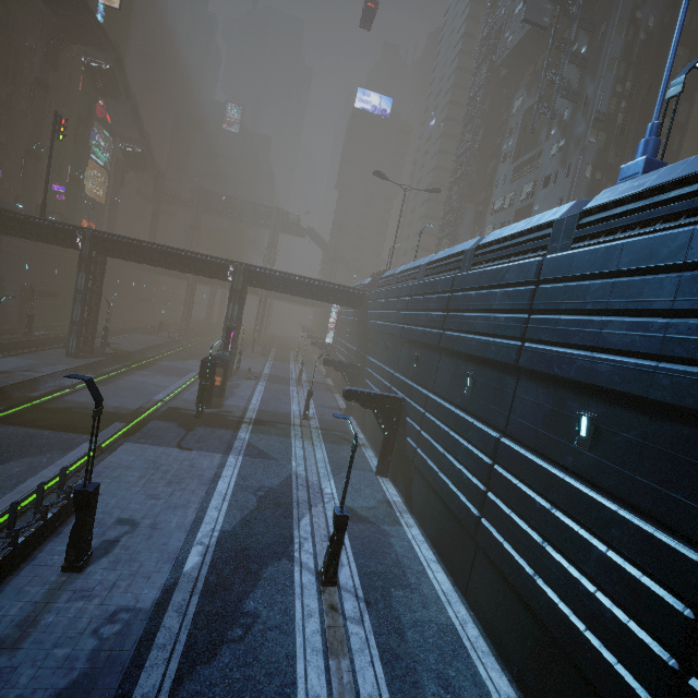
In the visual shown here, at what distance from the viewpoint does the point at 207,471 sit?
17.2 metres

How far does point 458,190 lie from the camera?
49969mm

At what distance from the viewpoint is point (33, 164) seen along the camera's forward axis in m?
46.1

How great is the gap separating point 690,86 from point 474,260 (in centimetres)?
3772

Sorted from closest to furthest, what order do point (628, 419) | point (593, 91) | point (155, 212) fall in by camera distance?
point (628, 419)
point (593, 91)
point (155, 212)

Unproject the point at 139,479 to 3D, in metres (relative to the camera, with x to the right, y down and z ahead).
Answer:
(-9.26, 5.75, 15.40)

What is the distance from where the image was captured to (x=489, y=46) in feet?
165

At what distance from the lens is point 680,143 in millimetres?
33625

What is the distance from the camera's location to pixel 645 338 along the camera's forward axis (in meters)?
7.51

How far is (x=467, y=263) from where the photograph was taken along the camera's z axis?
16906 millimetres

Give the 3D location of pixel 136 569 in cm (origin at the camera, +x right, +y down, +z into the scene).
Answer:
(-644, 671, 1060)

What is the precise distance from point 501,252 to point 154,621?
16628 mm

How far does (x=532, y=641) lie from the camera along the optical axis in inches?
359

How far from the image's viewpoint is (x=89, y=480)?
10.2 meters

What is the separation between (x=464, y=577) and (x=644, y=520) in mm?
7333

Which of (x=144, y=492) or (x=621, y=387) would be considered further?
(x=144, y=492)

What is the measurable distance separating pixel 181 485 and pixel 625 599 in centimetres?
1562

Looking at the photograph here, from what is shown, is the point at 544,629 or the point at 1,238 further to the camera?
the point at 1,238

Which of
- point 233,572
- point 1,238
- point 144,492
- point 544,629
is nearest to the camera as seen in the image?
point 544,629

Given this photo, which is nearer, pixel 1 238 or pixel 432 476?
pixel 432 476

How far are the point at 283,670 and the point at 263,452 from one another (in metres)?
12.9

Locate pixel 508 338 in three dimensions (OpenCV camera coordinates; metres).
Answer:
(5.67, -0.37, 12.38)

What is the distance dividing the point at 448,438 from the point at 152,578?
448 inches
